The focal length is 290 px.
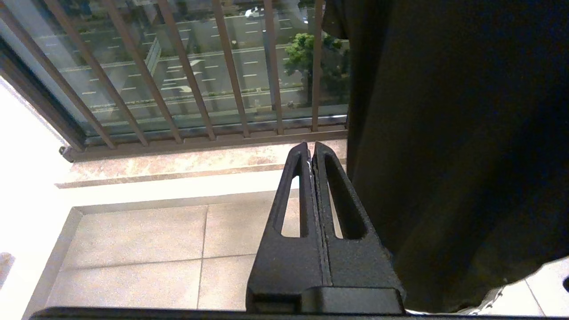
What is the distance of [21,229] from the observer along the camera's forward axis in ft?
3.319

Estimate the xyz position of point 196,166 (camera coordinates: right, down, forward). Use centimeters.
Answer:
(-32.8, 1.5, 106.5)

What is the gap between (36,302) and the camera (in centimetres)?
102.7

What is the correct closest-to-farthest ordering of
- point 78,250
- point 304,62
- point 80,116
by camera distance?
1. point 304,62
2. point 80,116
3. point 78,250

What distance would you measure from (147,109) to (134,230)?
549 mm

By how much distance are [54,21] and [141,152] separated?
47.1 cm

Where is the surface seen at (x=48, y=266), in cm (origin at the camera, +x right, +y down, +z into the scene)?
(-90.6, 39.9, 109.1)

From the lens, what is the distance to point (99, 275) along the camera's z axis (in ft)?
3.639

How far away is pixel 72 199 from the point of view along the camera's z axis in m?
1.172

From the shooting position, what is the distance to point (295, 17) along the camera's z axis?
76.5 cm

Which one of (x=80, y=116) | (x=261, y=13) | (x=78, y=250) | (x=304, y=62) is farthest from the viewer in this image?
(x=78, y=250)

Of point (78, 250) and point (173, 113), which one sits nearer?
point (173, 113)

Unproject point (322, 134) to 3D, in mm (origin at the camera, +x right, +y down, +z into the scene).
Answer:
(135, -104, 1081)

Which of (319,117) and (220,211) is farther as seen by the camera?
(220,211)

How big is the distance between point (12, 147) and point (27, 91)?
18.7 cm

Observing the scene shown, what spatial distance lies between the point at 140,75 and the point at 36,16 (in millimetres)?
263

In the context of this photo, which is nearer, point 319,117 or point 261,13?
point 261,13

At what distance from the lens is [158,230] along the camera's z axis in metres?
1.210

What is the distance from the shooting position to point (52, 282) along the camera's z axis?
43.17 inches

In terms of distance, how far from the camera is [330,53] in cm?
86.3

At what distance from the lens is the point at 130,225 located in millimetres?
1230

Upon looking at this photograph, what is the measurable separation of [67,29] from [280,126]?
0.659m

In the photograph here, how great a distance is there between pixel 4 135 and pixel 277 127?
2.784 feet
